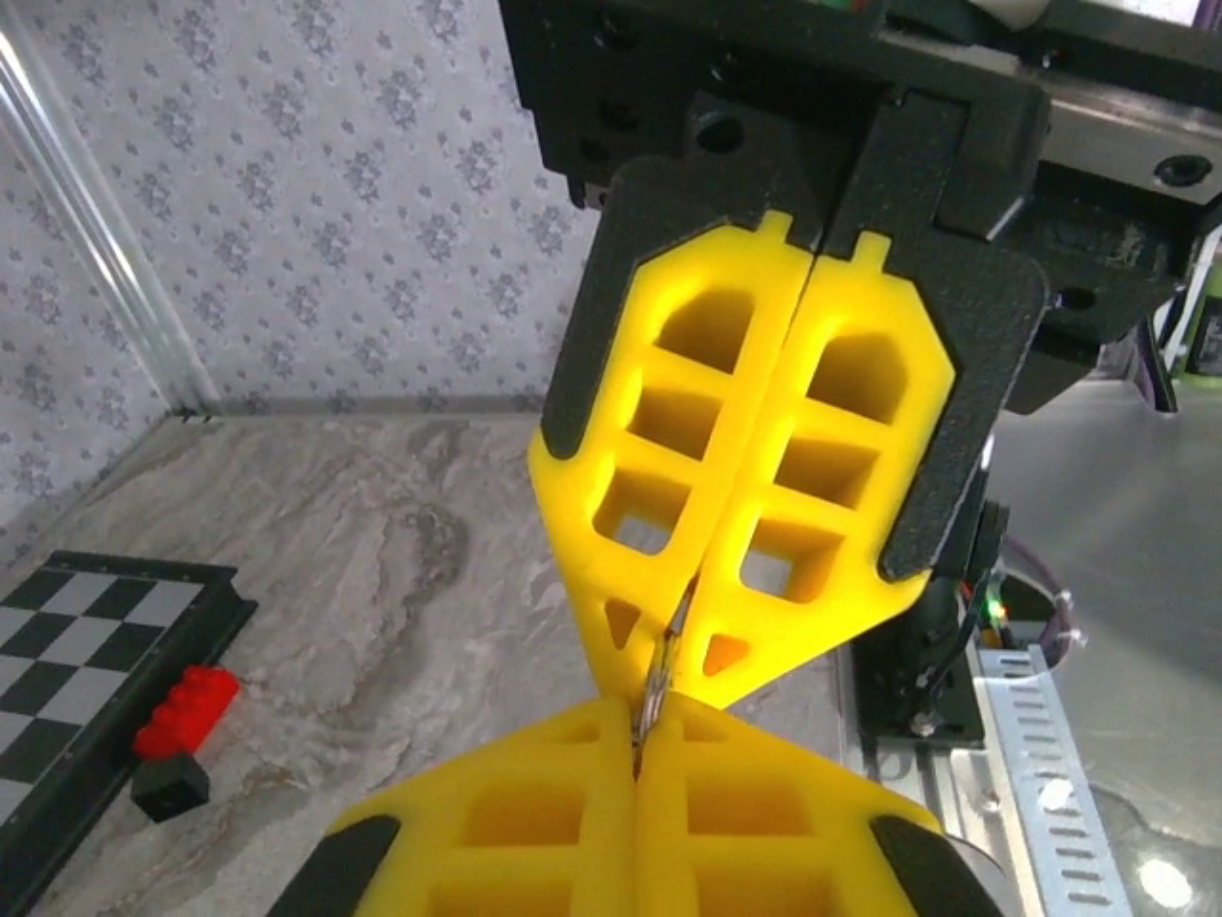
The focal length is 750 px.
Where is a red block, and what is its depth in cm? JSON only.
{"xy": [184, 717], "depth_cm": 48.8}
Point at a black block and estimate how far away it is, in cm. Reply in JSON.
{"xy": [167, 788], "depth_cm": 44.1}
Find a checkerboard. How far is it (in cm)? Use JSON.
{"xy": [100, 631], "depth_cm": 53.2}
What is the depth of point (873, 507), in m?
0.090
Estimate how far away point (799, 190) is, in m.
0.093
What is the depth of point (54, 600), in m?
0.564
